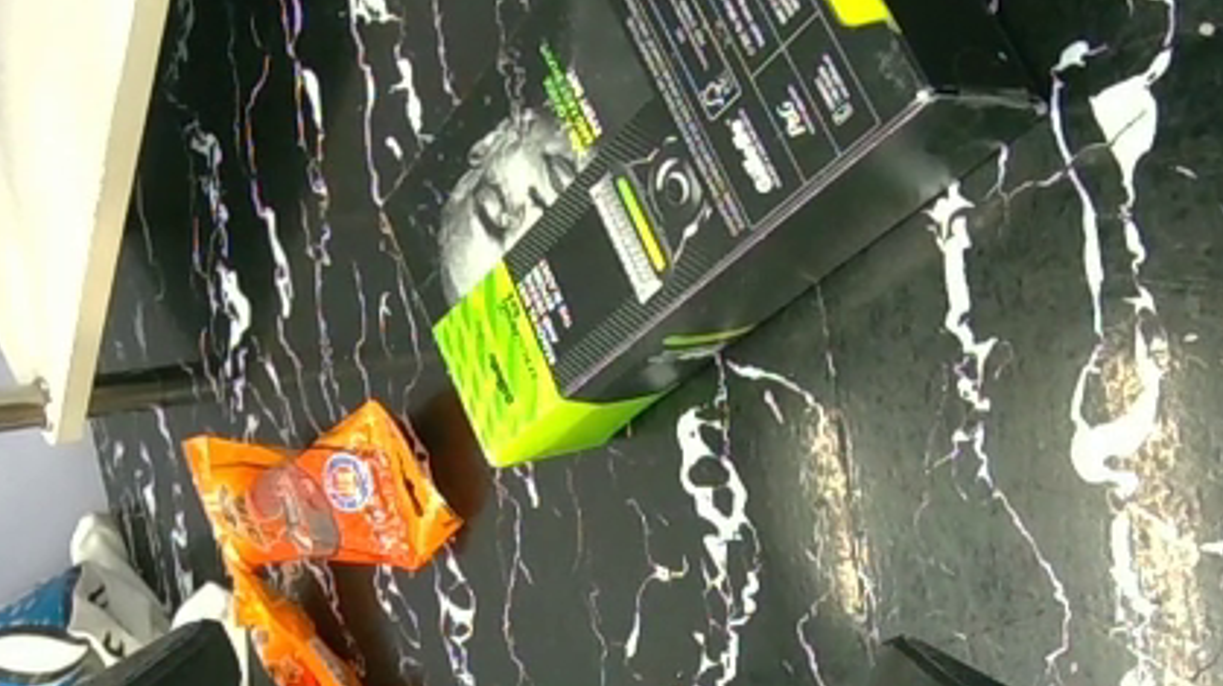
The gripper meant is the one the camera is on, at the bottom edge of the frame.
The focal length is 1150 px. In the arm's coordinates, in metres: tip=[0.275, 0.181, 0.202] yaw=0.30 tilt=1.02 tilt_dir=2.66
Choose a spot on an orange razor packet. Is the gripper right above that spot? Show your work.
Orange razor packet: pixel (319, 684)
Going straight down, the gripper lands at: (1150, 467)
Gap right in the picture ≈ -0.361 m
Gap up in the picture ≈ -0.153 m
Picture right, in the arm's axes = (cos(yaw), sin(yaw)) = (cos(0.30), sin(0.30)) = (0.955, 0.296)
Picture up, in the arm's axes = (-sin(yaw), cos(yaw)) = (-0.296, 0.955)
Move = gap right × picture right + gap up × picture up = -0.361 × (0.955, 0.296) + (-0.153) × (-0.296, 0.955) = (-0.299, -0.253) m
Goal = tip + move = (0.275, 0.181) + (-0.299, -0.253) = (-0.024, -0.072) m
Distance to move = √((-0.299)² + (-0.253)²) = 0.392 m
Lined up (within 0.02 m)? 0.392 ≥ 0.02, so no
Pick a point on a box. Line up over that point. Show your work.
Box: pixel (766, 59)
Going straight down, the gripper lands at: (1150, 467)
Gap right in the picture ≈ -0.071 m
Gap up in the picture ≈ 0.093 m
Picture right, in the arm's axes = (cos(yaw), sin(yaw)) = (cos(0.30), sin(0.30)) = (0.955, 0.296)
Picture up, in the arm's axes = (-sin(yaw), cos(yaw)) = (-0.296, 0.955)
Move = gap right × picture right + gap up × picture up = -0.071 × (0.955, 0.296) + 0.093 × (-0.296, 0.955) = (-0.095, 0.068) m
Goal = tip + move = (0.275, 0.181) + (-0.095, 0.068) = (0.180, 0.249) m
Distance to move = √((-0.095)² + 0.068²) = 0.117 m
Already lined up (within 0.02 m)? 0.117 ≥ 0.02, so no
